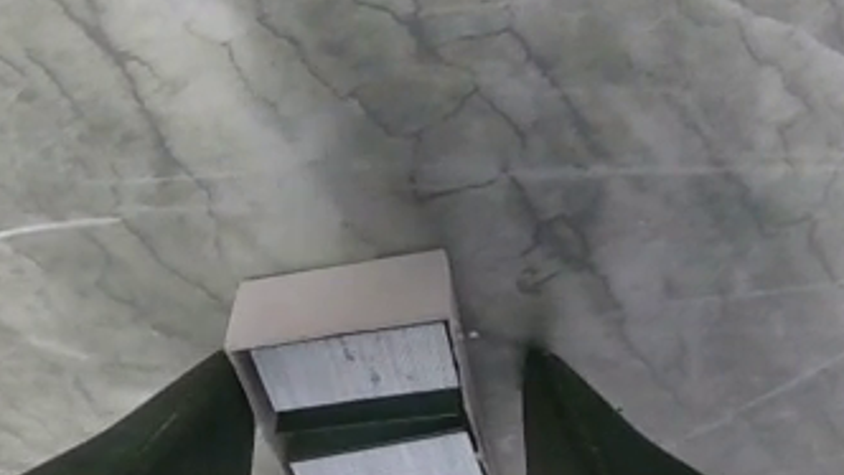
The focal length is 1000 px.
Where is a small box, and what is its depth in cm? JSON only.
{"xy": [352, 359], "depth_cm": 13.1}
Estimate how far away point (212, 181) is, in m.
0.13
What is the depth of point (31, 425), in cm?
16.0
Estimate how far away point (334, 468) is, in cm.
14.2
